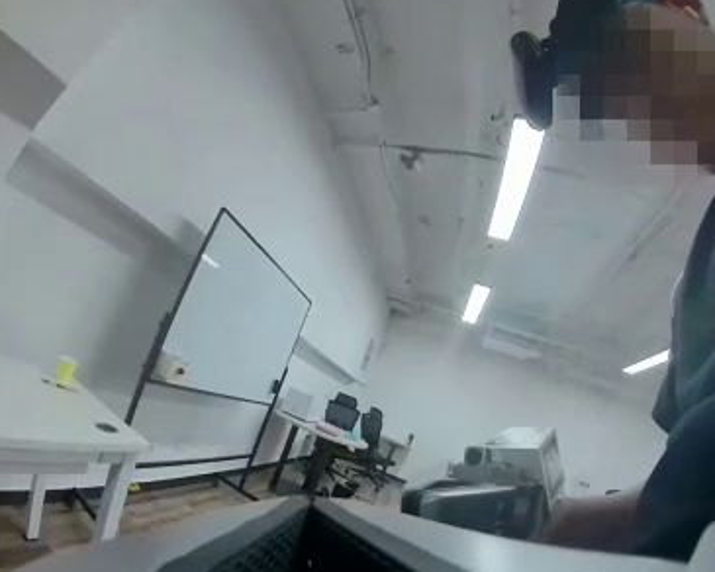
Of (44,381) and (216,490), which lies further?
(216,490)

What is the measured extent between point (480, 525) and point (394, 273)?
14.063 ft

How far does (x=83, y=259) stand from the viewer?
939 millimetres

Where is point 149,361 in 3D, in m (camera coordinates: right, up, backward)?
(-0.865, -0.282, -1.017)

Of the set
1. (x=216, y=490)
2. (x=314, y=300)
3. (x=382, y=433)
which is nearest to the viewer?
(x=216, y=490)

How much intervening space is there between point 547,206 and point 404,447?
388.5 cm

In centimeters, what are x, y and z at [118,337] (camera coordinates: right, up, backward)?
(-112.5, -19.4, -111.2)

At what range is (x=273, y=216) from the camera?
1947mm

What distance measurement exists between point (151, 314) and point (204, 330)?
31.5 centimetres

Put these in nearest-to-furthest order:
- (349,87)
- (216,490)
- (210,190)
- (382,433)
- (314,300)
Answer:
(210,190) < (216,490) < (349,87) < (314,300) < (382,433)

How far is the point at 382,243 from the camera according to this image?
385.2cm

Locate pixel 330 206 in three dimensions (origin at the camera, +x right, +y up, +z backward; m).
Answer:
(-0.232, 0.709, -2.669)

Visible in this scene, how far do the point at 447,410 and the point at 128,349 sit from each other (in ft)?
15.215

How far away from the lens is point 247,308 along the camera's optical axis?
160.7cm

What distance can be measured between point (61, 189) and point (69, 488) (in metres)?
1.404

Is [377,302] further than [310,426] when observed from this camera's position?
Yes

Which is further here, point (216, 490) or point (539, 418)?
point (539, 418)

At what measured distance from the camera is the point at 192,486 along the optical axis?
157.2cm

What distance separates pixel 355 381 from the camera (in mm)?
4426

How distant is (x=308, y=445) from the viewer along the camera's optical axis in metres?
3.469

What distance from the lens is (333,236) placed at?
284.9cm

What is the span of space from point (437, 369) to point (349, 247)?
284.5 cm

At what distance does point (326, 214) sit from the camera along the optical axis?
2.637 m
